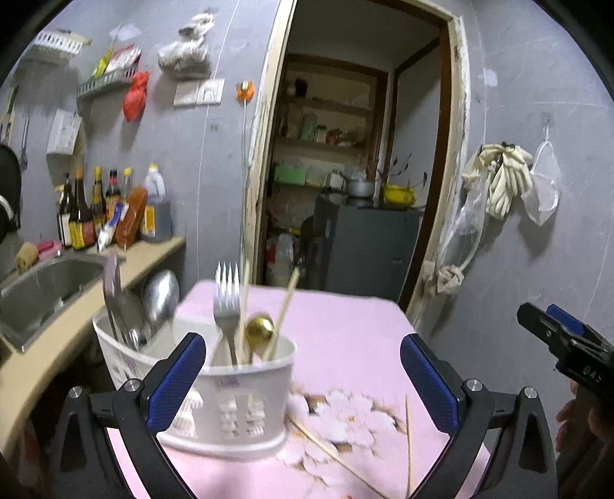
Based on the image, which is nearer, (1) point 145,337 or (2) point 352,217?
(1) point 145,337

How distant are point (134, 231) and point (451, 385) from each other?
80.3cm

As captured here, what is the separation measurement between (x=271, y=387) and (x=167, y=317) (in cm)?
12.0

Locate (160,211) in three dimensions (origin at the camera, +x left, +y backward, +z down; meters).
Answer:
(0.443, -0.628, -0.175)

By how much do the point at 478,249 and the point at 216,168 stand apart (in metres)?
0.97

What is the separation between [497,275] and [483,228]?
0.565 ft

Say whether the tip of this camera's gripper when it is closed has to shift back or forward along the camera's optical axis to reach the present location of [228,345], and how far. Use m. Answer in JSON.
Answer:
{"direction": "forward", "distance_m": 0.075}

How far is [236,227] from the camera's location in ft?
2.47

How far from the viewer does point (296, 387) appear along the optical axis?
11.20 inches

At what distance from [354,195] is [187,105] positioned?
1090 millimetres

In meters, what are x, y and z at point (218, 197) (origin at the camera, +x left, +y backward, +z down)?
(0.275, -0.708, -0.227)

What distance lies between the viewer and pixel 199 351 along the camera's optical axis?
96 millimetres

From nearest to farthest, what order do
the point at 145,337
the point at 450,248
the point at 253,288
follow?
the point at 145,337, the point at 253,288, the point at 450,248

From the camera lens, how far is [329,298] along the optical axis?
513 millimetres

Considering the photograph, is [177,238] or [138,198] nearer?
[138,198]

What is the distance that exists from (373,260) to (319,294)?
2.599 feet

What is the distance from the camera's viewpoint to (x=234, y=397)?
0.15m

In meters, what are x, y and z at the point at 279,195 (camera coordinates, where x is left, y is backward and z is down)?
(0.195, -1.922, -0.607)

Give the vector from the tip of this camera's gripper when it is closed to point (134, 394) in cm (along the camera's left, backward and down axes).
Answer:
(5.6, 7.5, 0.7)

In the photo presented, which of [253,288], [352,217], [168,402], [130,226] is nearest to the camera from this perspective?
[168,402]

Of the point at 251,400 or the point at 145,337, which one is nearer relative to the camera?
the point at 251,400

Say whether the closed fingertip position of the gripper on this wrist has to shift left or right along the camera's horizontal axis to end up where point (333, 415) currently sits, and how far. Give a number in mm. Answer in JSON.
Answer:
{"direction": "right", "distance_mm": 37}

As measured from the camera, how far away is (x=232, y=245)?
0.78m

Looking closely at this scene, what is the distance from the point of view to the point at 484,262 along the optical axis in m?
0.68

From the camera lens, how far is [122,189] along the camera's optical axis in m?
0.63

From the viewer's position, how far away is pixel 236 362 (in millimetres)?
207

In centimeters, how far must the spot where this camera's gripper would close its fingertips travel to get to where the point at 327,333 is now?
28.5
